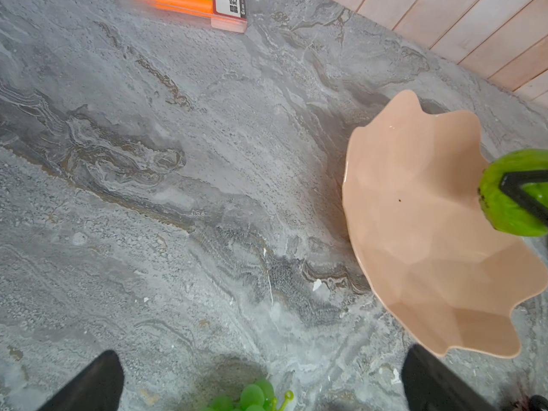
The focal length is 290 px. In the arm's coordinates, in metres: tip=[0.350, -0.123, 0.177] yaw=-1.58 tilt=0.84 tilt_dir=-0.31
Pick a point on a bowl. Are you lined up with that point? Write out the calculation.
Bowl: pixel (418, 224)
Spot straight below the gripper: (196, 329)
Gap right in the picture ≈ 0.253 m
Gap up in the picture ≈ 0.100 m
Picture right, in the arm's axes = (cos(yaw), sin(yaw)) = (cos(-1.58), sin(-1.58)) = (-0.009, -1.000)
Picture up, in the arm's axes = (-sin(yaw), cos(yaw)) = (1.000, -0.009)
Move = gap right × picture right + gap up × picture up = 0.253 × (-0.009, -1.000) + 0.100 × (1.000, -0.009) = (0.098, -0.254) m
New position = tip + move = (0.350, -0.123) + (0.098, -0.254) = (0.448, -0.377) m
Distance to move = √(0.098² + (-0.254)²) = 0.272 m
Lined up (within 0.02 m)? 0.272 ≥ 0.02, so no
